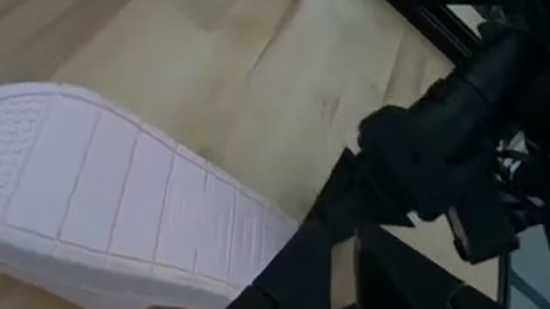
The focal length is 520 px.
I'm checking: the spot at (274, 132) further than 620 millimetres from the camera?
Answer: Nope.
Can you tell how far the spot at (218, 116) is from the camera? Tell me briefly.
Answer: Roughly 420 millimetres from the viewpoint.
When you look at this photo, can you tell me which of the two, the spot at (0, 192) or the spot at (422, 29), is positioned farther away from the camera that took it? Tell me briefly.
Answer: My answer is the spot at (422, 29).
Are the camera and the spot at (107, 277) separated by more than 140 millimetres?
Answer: Yep.
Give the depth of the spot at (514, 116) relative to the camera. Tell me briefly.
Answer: Roughly 310 millimetres from the viewpoint.
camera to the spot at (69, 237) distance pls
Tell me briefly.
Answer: Close to 238 millimetres.
